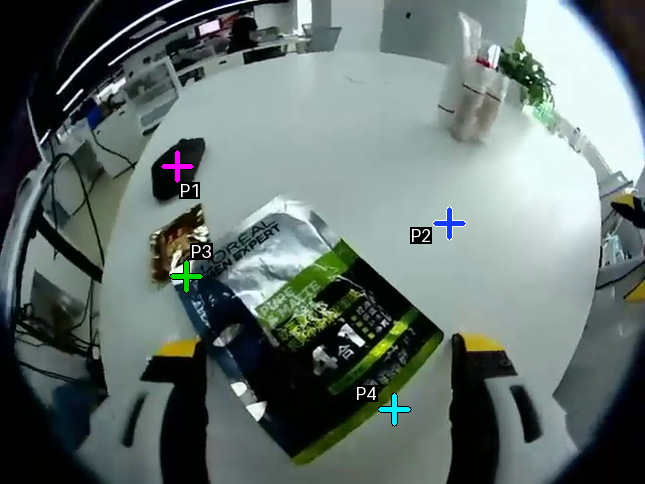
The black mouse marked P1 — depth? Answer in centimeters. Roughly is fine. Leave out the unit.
18
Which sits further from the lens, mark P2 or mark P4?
mark P2
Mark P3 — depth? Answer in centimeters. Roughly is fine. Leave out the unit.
13
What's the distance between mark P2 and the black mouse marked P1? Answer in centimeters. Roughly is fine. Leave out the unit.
28
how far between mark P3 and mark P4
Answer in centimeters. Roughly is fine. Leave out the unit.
17
